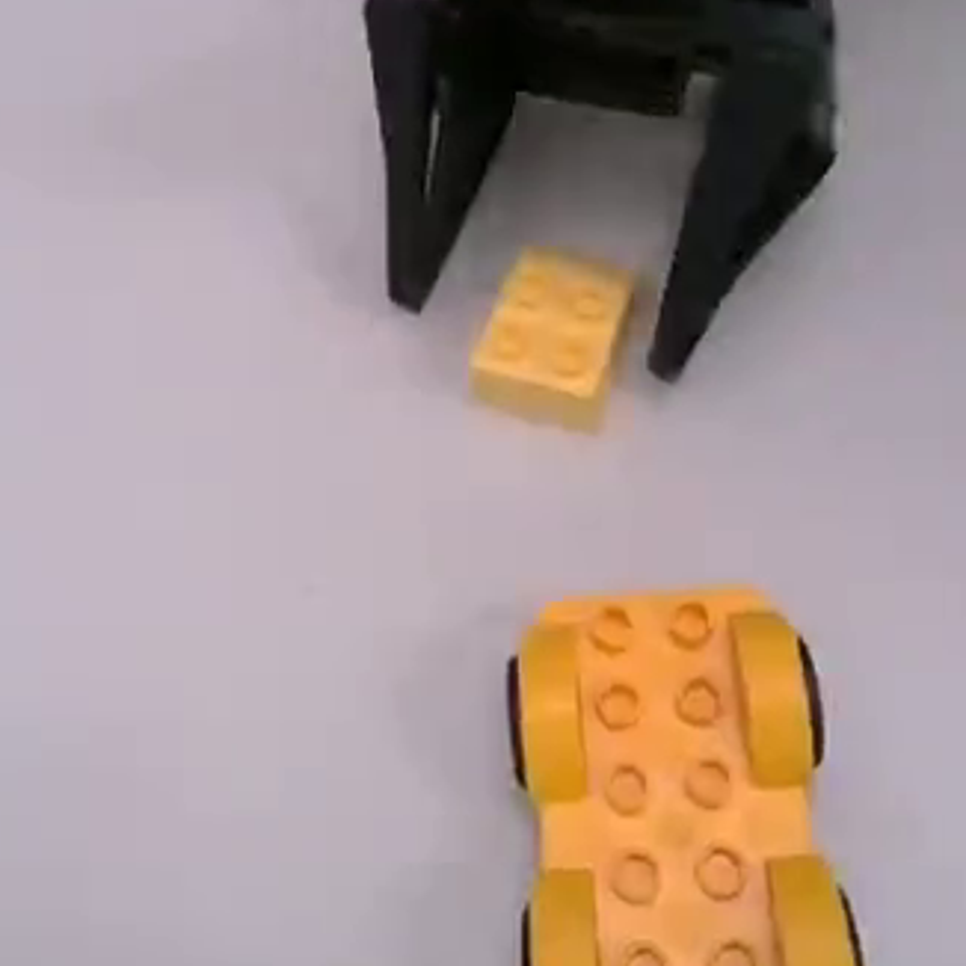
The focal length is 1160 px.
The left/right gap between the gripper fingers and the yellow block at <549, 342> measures 1.3 cm right.
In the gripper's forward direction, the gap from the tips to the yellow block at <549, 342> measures 18.8 cm.
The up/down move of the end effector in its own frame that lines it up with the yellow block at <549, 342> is 5.1 cm down.
